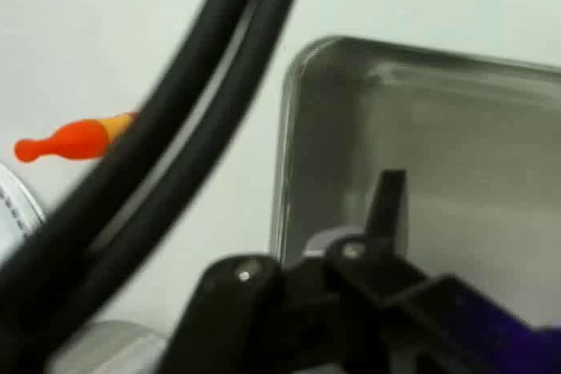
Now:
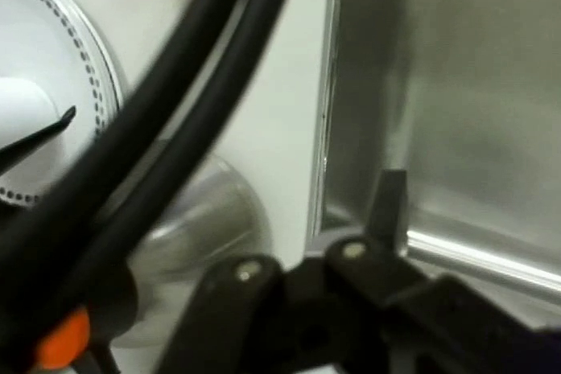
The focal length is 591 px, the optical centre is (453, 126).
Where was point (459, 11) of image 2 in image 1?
[413, 171]
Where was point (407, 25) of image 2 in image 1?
[362, 185]
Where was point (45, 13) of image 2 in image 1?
out of view
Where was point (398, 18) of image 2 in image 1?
[353, 180]
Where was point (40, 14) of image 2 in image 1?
out of view
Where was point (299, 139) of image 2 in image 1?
hidden
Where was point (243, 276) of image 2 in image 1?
on the gripper
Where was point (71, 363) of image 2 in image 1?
out of view
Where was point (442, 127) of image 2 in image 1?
hidden
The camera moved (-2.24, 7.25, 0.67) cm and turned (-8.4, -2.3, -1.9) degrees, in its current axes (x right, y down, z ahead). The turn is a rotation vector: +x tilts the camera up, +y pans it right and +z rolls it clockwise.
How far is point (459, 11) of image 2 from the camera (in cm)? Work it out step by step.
Match in image 1: (413, 171)
Lens distortion: small
Corrected for the turn = (413, 171) rotated by (8.4, 2.3, 1.9) degrees = (437, 83)
Parallax in y = 83 - 11 = 72 px
Pixels from centre = 83 - 126 = -43 px
Depth = (focal length * move down - pixels from centre * move ahead) / parallax = (591 * 7.25 - (-43) * 0.67) / 72 = (4284.75 - (-28.81)) / 72 = 4313.56 / 72 = 59.9 cm
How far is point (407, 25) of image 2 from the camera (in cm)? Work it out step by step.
Match in image 1: (362, 185)
Lens distortion: small
Corrected for the turn = (362, 185) rotated by (8.4, 2.3, 1.9) degrees = (386, 95)
Parallax in y = 95 - 25 = 70 px
Pixels from centre = 95 - 126 = -31 px
Depth = (focal length * move down - pixels from centre * move ahead) / parallax = (591 * 7.25 - (-31) * 0.67) / 70 = (4284.75 - (-20.77)) / 70 = 4305.52 / 70 = 61.5 cm
